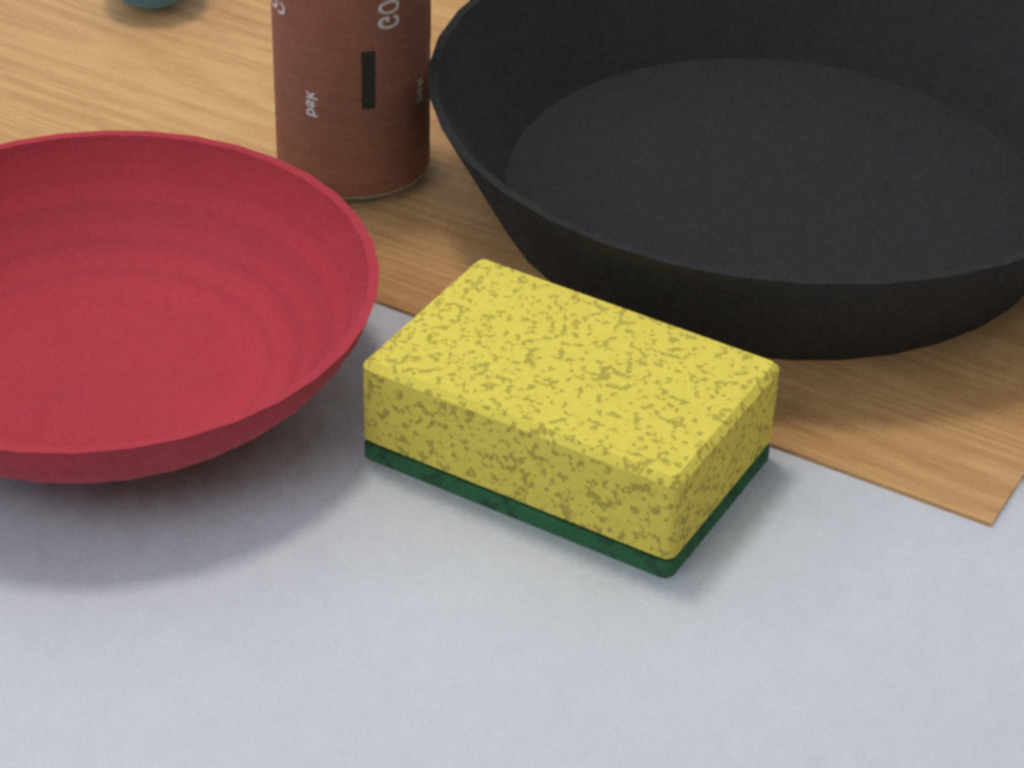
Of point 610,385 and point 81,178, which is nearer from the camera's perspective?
point 610,385

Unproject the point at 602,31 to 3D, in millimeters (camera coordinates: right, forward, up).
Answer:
(34, 825, 131)

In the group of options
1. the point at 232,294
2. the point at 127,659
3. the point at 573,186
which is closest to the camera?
the point at 127,659

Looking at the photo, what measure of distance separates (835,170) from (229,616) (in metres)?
0.297

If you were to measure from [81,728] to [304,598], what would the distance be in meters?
0.073

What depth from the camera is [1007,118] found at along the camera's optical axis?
79.9 cm

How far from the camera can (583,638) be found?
23.31 inches

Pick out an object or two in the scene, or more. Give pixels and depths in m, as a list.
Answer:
- sponge (571, 415): 0.612 m

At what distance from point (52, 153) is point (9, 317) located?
5.8 centimetres

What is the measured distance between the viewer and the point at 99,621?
1.942 feet

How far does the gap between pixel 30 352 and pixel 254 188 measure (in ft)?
0.293

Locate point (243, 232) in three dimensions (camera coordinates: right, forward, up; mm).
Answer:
(-86, 711, 49)

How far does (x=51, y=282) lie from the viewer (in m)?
0.708

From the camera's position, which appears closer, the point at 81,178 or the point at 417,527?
the point at 417,527

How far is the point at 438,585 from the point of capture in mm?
607

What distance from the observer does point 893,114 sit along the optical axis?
0.811 metres

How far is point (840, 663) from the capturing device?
587 millimetres

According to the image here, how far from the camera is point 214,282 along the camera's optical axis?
0.708m
